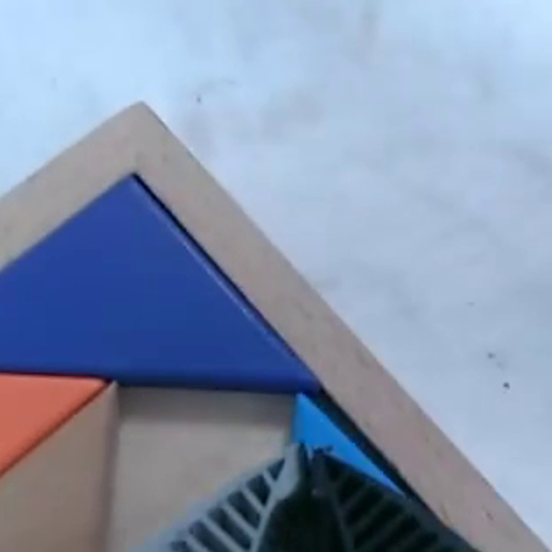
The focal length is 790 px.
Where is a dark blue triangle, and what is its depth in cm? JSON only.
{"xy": [118, 299], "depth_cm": 12.4}
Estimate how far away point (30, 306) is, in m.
0.122
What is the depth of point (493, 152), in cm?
14.8
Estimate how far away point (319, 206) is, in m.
0.142
